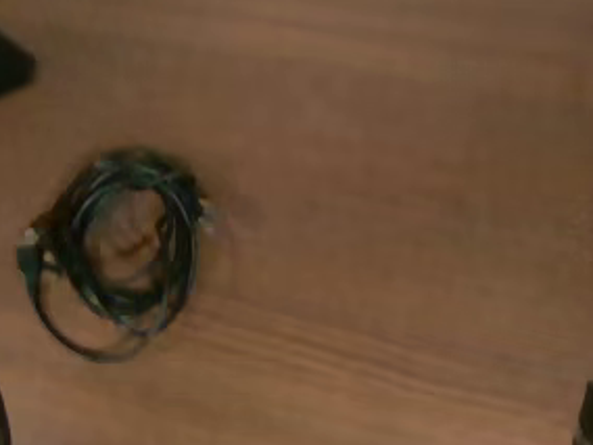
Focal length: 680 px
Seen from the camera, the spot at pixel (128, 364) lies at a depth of 546 mm.
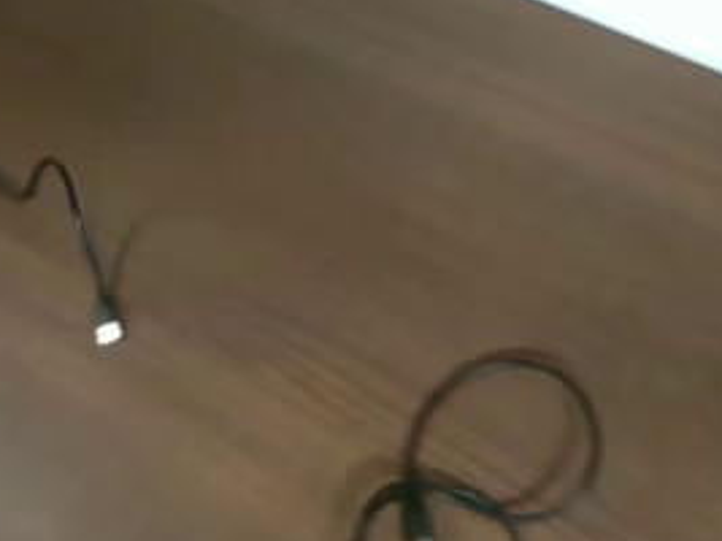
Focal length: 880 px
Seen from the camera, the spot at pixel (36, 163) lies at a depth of 725 mm.
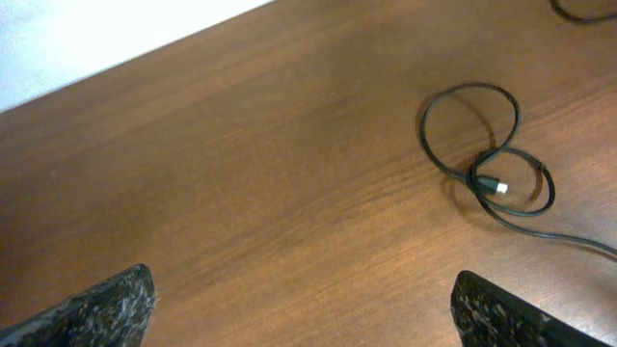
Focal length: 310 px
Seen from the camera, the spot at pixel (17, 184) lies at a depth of 471 mm.
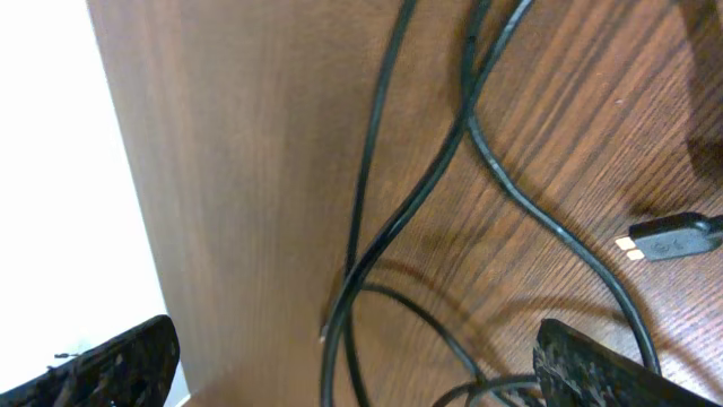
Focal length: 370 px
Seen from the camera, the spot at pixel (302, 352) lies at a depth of 383 mm.
